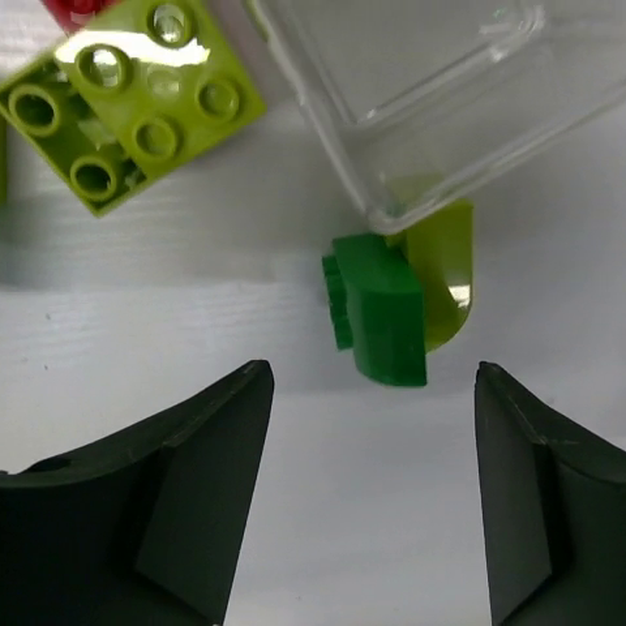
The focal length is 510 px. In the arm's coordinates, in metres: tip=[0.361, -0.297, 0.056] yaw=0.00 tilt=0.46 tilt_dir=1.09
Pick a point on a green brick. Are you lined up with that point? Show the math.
Green brick: at (145, 88)
Where the gripper would land: (359, 371)
Offset right in the image ≈ -0.045 m
Offset up in the image ≈ 0.077 m
Image right, in the arm's axes = (cos(yaw), sin(yaw)) = (cos(0.00), sin(0.00)) = (1.000, 0.000)
Image up, in the arm's axes = (-sin(yaw), cos(yaw)) = (0.000, 1.000)
Move = offset right × image right + offset up × image up = -0.045 × (1.000, 0.000) + 0.077 × (0.000, 1.000) = (-0.045, 0.077) m
Target = tip + move = (0.361, -0.297) + (-0.045, 0.077) = (0.316, -0.220) m
Distance to move = √((-0.045)² + 0.077²) = 0.089 m
Lined up (within 0.02 m)? 0.089 ≥ 0.02, so no
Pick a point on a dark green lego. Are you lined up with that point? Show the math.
Dark green lego: at (374, 290)
Where the gripper would land: (359, 371)
Offset right in the image ≈ 0.003 m
Offset up in the image ≈ 0.027 m
Image right, in the arm's axes = (cos(yaw), sin(yaw)) = (cos(0.00), sin(0.00)) = (1.000, 0.000)
Image up, in the arm's axes = (-sin(yaw), cos(yaw)) = (0.000, 1.000)
Move = offset right × image right + offset up × image up = 0.003 × (1.000, 0.000) + 0.027 × (0.000, 1.000) = (0.003, 0.027) m
Target = tip + move = (0.361, -0.297) + (0.003, 0.027) = (0.364, -0.270) m
Distance to move = √(0.003² + 0.027²) = 0.027 m
Lined up (within 0.02 m)? 0.027 ≥ 0.02, so no
